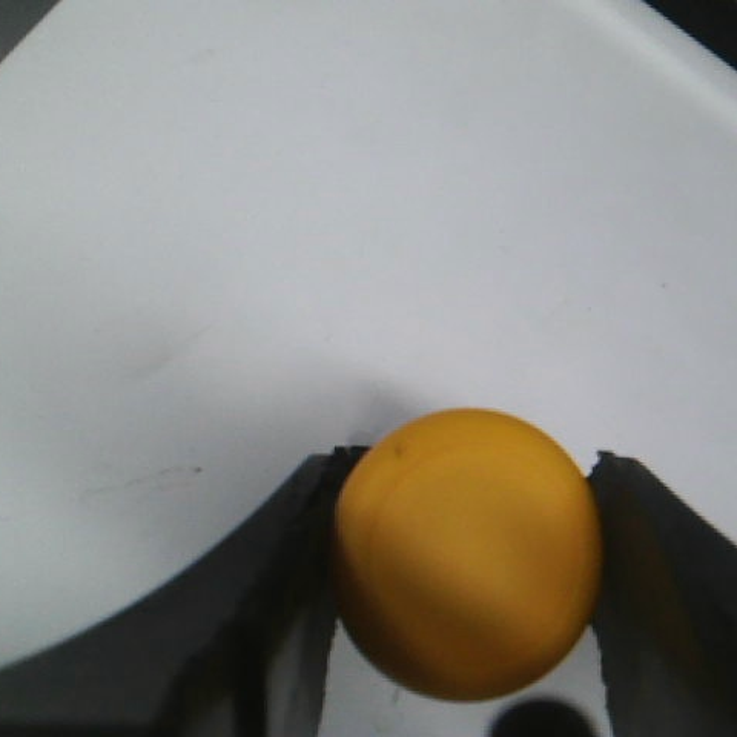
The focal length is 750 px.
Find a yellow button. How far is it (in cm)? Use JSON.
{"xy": [470, 536], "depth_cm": 10.4}
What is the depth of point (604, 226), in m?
0.202
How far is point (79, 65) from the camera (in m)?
0.178
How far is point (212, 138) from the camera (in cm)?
18.2
